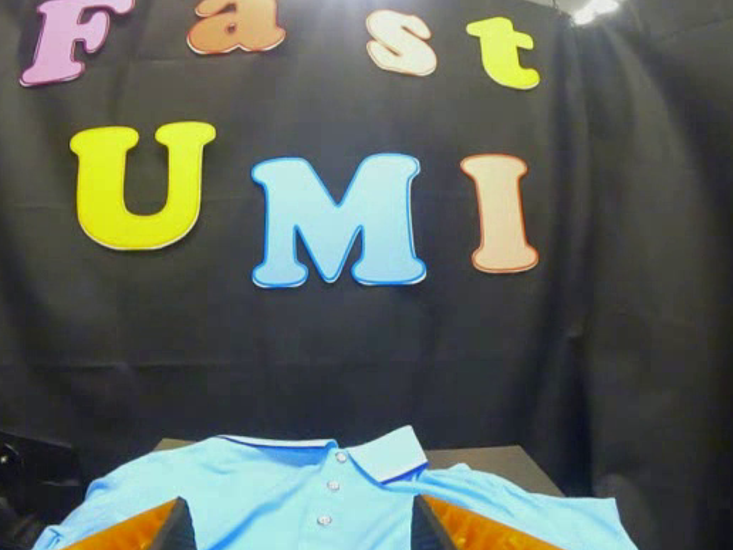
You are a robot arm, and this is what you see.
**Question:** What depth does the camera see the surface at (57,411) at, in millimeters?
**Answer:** 798 mm.

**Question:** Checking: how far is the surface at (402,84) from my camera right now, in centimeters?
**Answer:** 97.7 cm.

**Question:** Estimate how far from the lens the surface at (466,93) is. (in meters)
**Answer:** 0.998 m.

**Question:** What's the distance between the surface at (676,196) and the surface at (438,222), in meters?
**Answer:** 0.514 m.

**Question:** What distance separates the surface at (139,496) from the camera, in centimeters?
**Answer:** 26.1 cm.

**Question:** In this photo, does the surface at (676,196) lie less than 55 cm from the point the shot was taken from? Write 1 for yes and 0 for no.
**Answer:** 0

